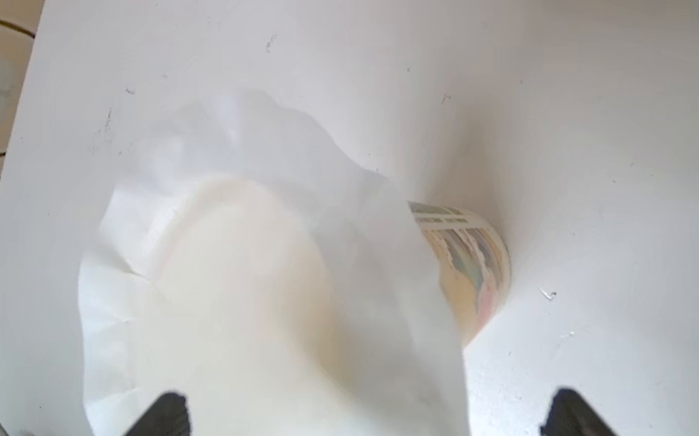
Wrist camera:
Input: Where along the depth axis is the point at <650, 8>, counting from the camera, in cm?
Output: 22.7 centimeters
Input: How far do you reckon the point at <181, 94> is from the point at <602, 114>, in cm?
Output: 29.5 centimeters
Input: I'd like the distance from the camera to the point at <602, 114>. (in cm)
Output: 24.1 centimeters
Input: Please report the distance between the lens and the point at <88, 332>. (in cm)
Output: 15.8 centimeters
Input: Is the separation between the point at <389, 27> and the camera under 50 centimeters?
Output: yes
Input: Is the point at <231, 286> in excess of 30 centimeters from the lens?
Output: no
